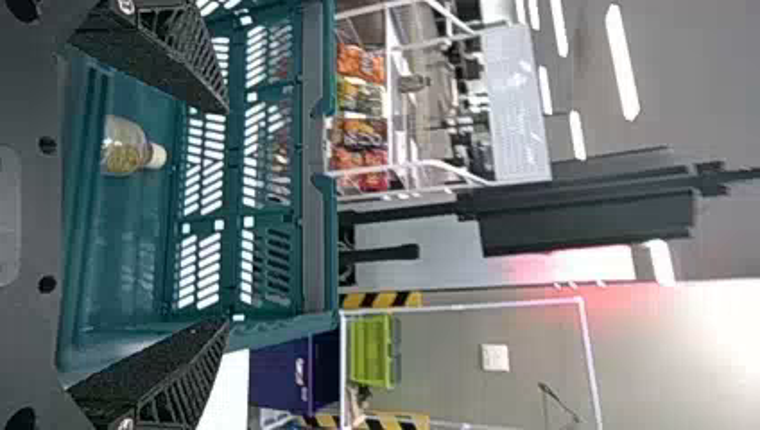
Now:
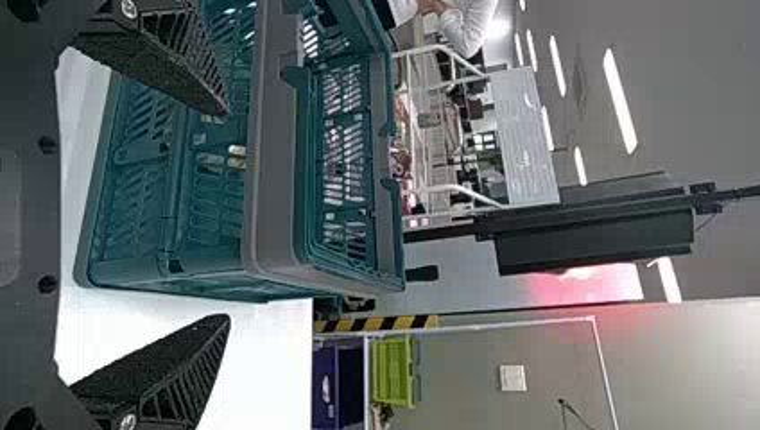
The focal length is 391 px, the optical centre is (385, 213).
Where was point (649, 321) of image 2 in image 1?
[639, 303]
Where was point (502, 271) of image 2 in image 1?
[487, 252]
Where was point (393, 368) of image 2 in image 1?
[371, 348]
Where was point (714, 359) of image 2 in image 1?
[702, 342]
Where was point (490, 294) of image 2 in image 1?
[474, 273]
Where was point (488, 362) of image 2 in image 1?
[470, 341]
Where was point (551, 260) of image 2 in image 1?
[539, 242]
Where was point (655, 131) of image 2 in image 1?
[658, 97]
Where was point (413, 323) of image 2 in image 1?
[394, 300]
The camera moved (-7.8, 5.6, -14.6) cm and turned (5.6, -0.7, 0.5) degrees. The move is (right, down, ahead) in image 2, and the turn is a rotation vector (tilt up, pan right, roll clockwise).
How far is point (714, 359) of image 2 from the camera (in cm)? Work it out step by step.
Match in image 1: (702, 342)
Lens distortion: small
Without the rotation = (702, 342) rotated by (-5.6, 0.7, -0.5) degrees = (724, 385)
Parallax in y = 385 - 359 = 26 px
Pixels from centre = 385 - 213 = 172 px
Depth = (focal length * move down - pixels from centre * move ahead) / parallax = (391 * 5.6 - 172 * (-14.6)) / 26 = (2189.6 - (-2511.2)) / 26 = 4700.8 / 26 = 180.8 cm
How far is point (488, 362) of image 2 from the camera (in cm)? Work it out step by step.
Match in image 1: (470, 341)
Lens distortion: small
Without the rotation = (470, 341) rotated by (-5.6, 0.7, -0.5) degrees = (480, 384)
Parallax in y = 384 - 362 = 22 px
Pixels from centre = 384 - 213 = 171 px
Depth = (focal length * move down - pixels from centre * move ahead) / parallax = (391 * 5.6 - 171 * (-14.6)) / 22 = (2189.6 - (-2496.6)) / 22 = 4686.2 / 22 = 213.0 cm
